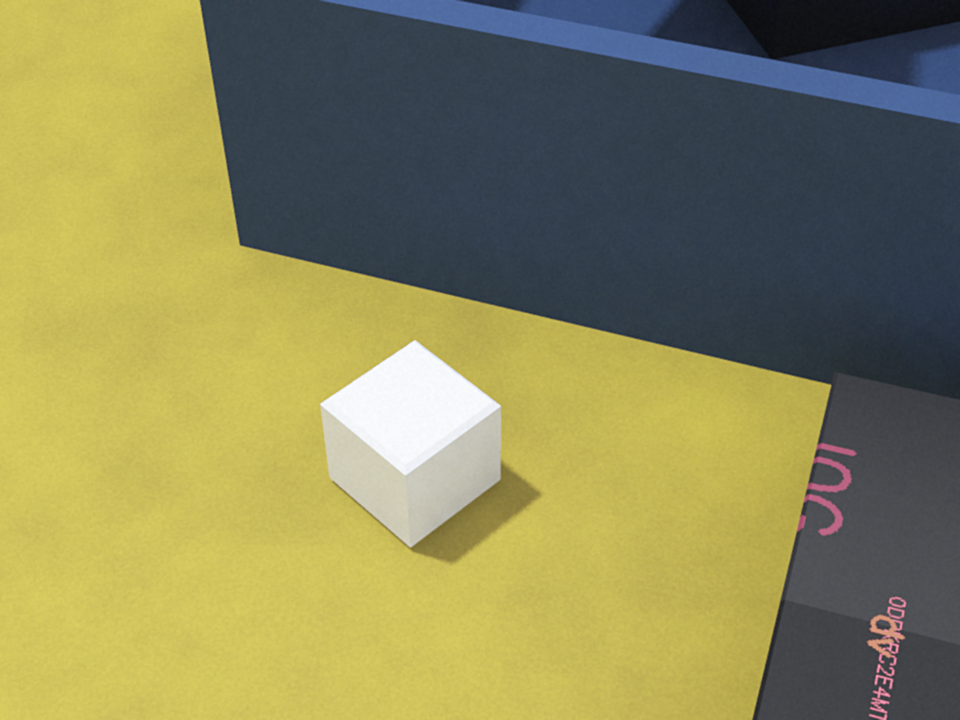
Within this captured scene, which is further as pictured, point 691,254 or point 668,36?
point 668,36

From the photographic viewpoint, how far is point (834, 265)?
316 mm

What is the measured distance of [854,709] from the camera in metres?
0.251

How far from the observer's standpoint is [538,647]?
29.4 centimetres

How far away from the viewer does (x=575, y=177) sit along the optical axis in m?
0.323

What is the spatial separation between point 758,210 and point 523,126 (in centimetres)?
5.1

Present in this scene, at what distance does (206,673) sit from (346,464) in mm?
50

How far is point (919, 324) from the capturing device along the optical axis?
32.0cm

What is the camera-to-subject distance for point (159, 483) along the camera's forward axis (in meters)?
0.323

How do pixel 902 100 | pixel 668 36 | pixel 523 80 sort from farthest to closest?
pixel 668 36, pixel 523 80, pixel 902 100

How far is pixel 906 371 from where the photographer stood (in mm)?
330

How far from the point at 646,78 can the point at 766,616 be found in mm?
107

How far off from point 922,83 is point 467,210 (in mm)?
146

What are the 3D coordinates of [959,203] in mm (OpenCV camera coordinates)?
(92, -30, 295)

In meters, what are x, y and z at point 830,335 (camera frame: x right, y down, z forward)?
(0.075, -0.005, 0.330)

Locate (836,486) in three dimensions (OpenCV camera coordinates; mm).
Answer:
(66, 23, 283)

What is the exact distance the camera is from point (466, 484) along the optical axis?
0.312 meters

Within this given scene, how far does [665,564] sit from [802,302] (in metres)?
0.064

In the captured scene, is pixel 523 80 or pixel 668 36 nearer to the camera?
pixel 523 80

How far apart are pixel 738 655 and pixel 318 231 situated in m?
0.140

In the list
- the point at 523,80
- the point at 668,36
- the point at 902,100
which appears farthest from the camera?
the point at 668,36

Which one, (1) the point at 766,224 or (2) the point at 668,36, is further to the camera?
(2) the point at 668,36

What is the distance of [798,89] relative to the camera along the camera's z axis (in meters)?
0.291
